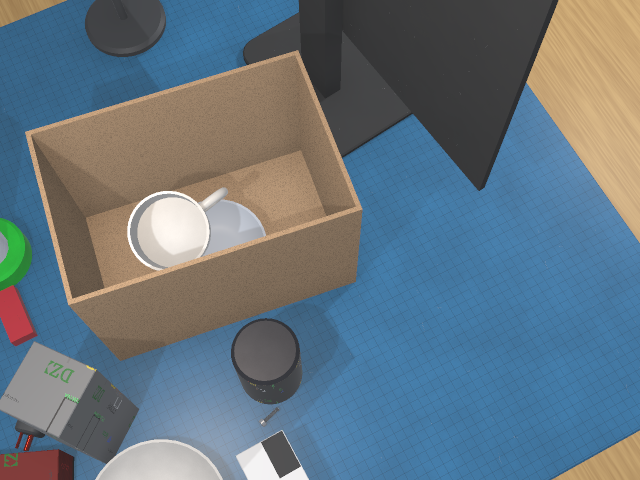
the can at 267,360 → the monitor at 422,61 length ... 35.4 centimetres
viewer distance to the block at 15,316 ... 102.3 centimetres
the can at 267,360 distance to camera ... 90.6 centimetres
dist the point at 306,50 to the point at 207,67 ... 15.7 centimetres
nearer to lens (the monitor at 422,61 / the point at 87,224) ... the monitor at 422,61
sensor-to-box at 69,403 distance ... 79.9 centimetres
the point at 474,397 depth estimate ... 99.9 centimetres
